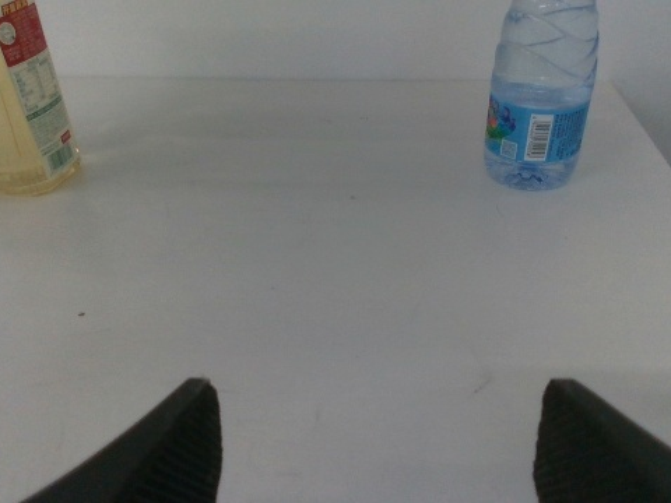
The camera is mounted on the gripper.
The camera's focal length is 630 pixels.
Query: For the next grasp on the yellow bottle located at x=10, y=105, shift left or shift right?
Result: left
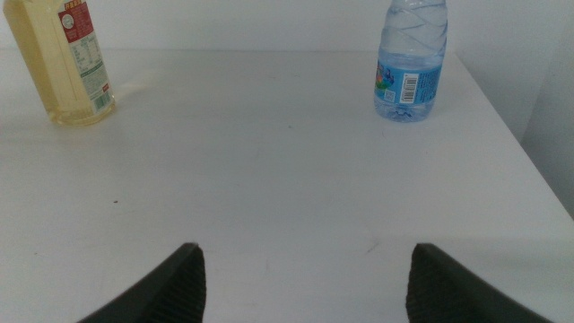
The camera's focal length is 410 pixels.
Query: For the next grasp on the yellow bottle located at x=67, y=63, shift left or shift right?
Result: left
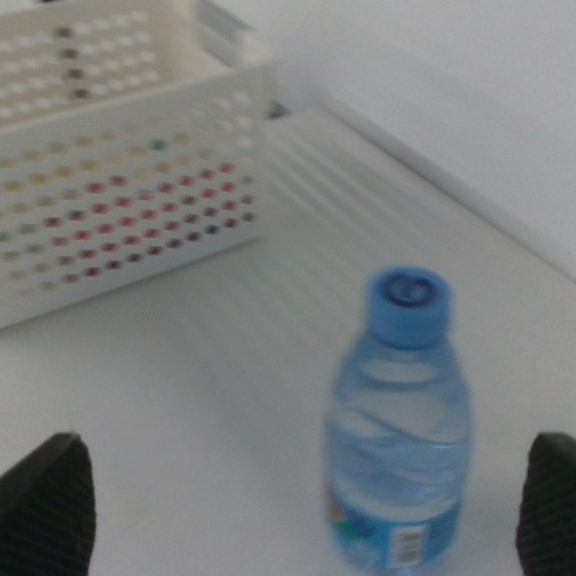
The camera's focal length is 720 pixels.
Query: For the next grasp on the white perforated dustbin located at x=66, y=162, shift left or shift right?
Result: left
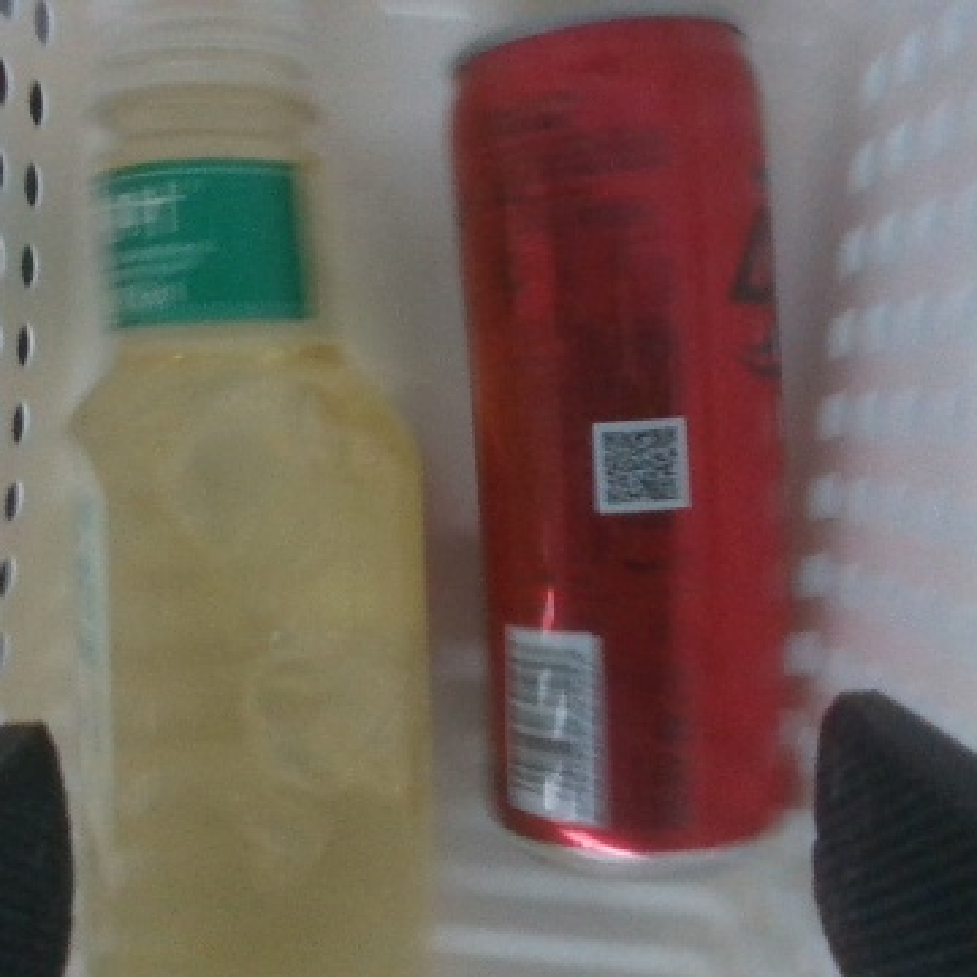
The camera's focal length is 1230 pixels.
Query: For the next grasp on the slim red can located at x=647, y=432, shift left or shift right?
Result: right
